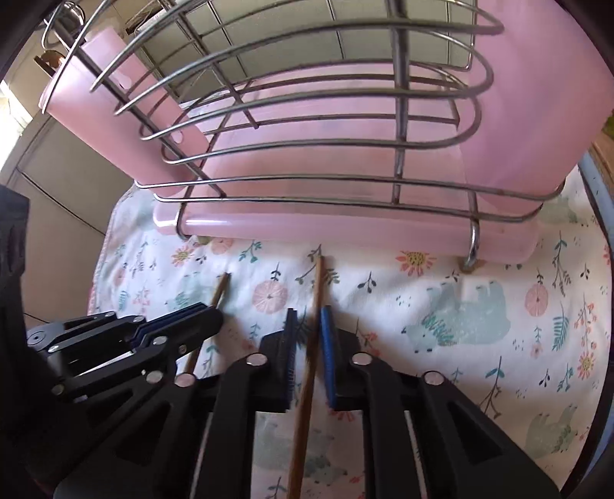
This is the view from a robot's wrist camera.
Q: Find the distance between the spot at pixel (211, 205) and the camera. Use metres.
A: I'd say 0.136 m.
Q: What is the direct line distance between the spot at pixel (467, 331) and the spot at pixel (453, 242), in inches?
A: roughly 2.0 in
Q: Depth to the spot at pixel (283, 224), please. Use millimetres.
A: About 123 mm from the camera.
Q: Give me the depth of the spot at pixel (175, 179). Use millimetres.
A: Roughly 132 mm from the viewpoint.
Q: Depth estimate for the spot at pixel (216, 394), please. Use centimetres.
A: I'd say 6.5 cm.
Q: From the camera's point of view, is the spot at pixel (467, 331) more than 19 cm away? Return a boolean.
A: false
